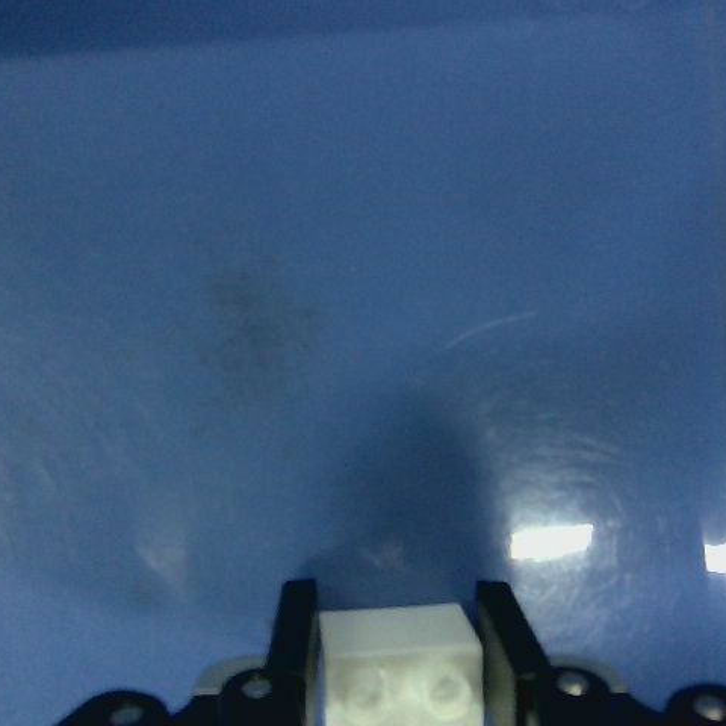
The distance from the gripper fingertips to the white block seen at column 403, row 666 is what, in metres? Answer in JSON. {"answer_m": 0.021}
